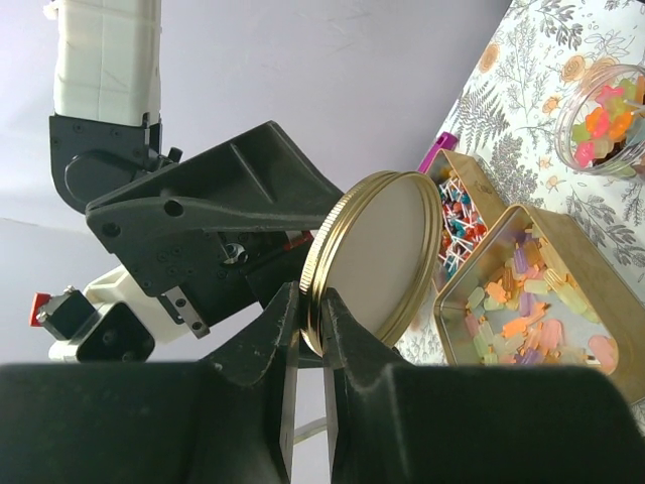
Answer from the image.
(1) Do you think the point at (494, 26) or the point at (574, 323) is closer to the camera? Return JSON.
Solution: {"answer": "point at (574, 323)"}
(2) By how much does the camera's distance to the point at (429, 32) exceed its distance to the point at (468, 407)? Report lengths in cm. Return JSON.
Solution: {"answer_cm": 57.7}
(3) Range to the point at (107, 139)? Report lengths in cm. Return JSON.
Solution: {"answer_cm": 26.0}
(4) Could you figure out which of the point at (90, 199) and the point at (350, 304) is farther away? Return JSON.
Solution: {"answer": "point at (90, 199)"}
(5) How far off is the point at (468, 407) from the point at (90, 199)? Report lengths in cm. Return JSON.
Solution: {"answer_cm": 28.2}
